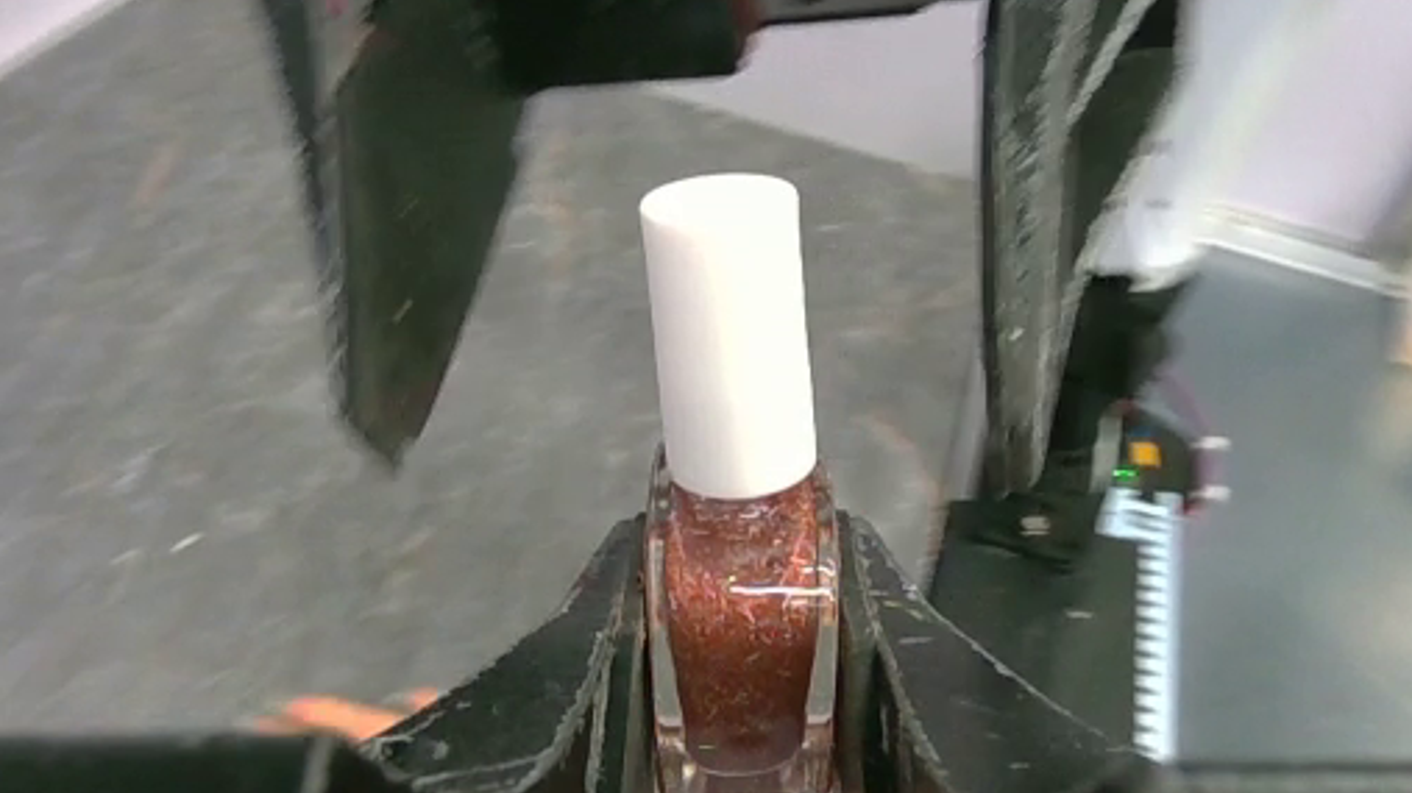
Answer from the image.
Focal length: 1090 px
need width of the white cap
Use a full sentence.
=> The width of the white cap is 15 millimeters.
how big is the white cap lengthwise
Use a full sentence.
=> The estimate for the length of the white cap is 32 millimeters.
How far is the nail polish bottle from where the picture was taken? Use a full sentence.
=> The distance between the camera and the nail polish bottle comes out to 111 millimeters.
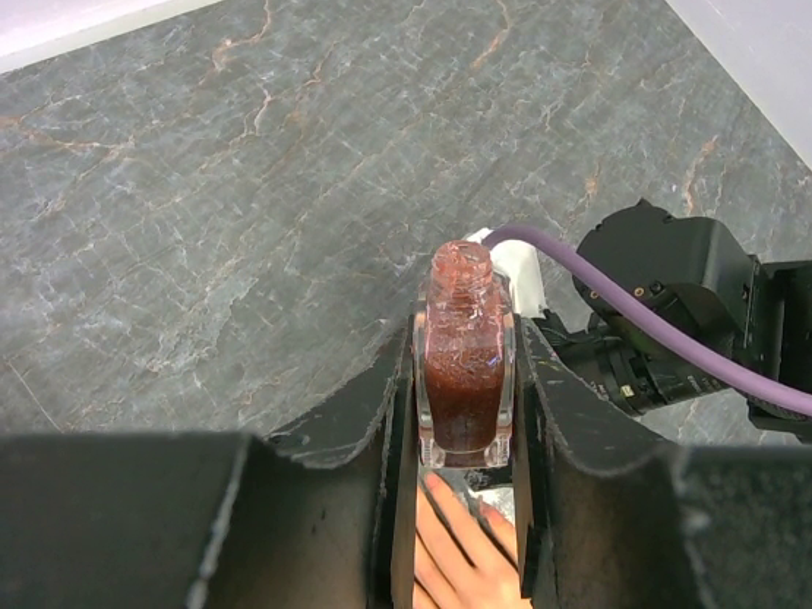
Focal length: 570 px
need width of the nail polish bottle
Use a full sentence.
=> The width of the nail polish bottle is 19 millimeters.
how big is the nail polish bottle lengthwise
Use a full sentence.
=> The estimate for the length of the nail polish bottle is 47 millimeters.
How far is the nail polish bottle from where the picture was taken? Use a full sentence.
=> The distance between the camera and the nail polish bottle comes out to 111 millimeters.
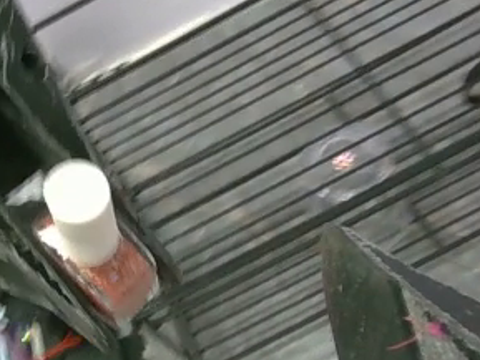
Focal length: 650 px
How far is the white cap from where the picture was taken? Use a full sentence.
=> The distance between the camera and the white cap comes out to 157 millimeters.
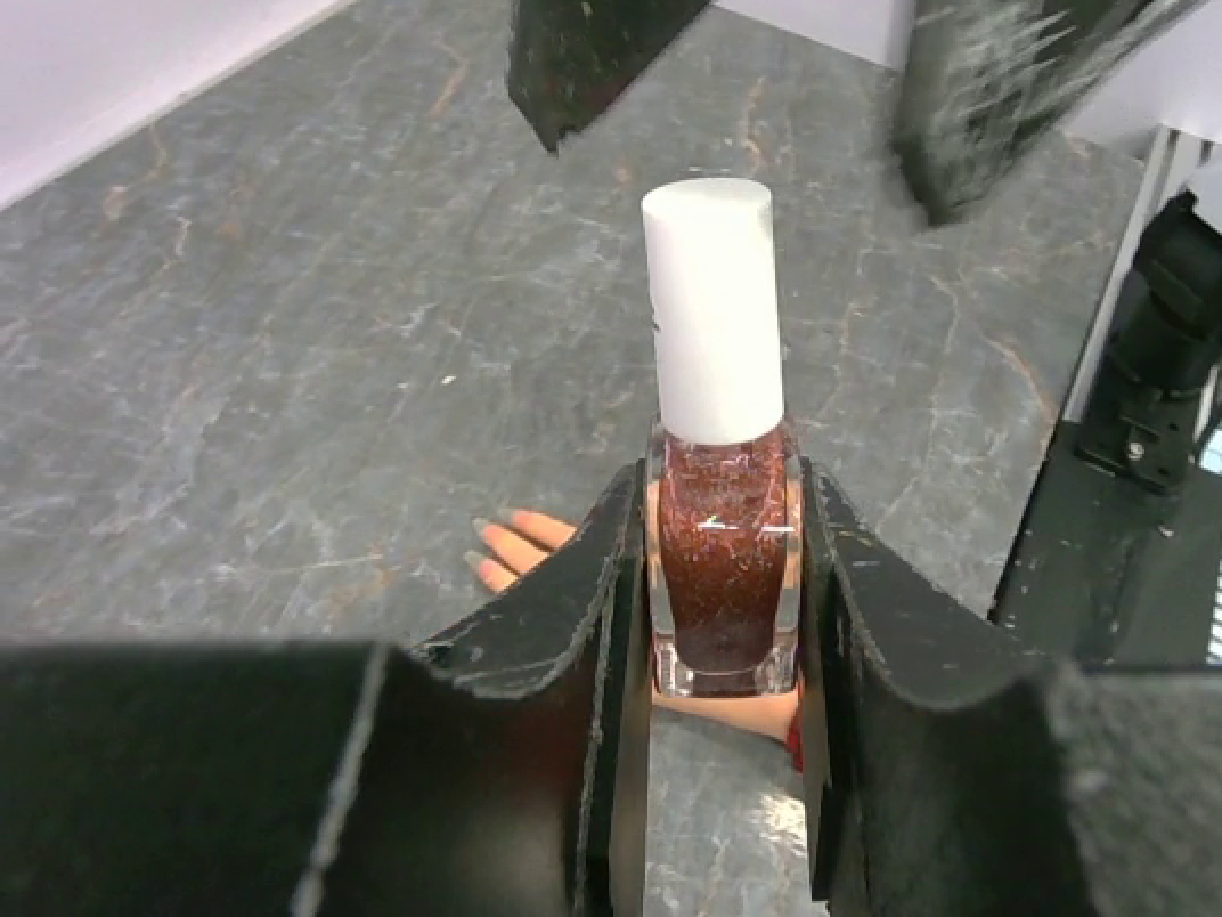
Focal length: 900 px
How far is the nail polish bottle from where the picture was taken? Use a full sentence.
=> The distance between the camera and the nail polish bottle comes out to 109 millimeters.
